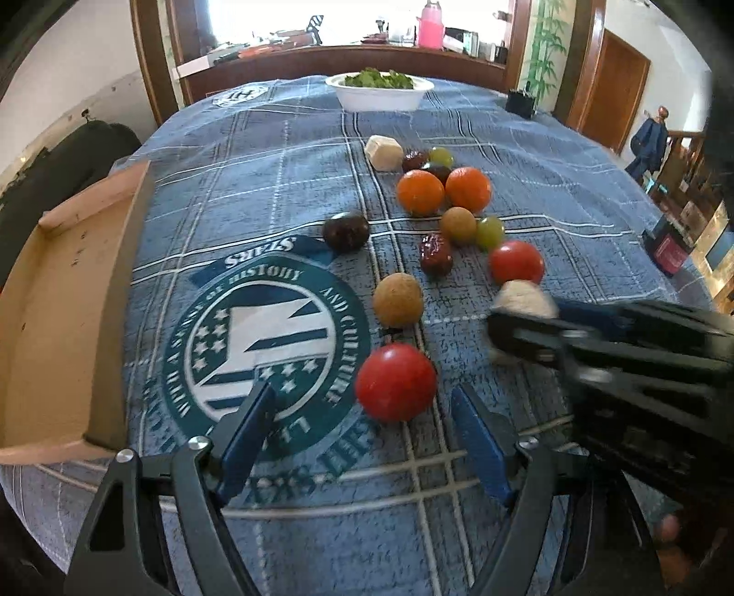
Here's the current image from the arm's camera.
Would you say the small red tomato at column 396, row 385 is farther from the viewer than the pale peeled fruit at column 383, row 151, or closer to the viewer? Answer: closer
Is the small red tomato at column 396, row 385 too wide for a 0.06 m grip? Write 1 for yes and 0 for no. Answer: 0
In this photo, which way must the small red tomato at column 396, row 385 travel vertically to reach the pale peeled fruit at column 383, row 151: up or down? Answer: up
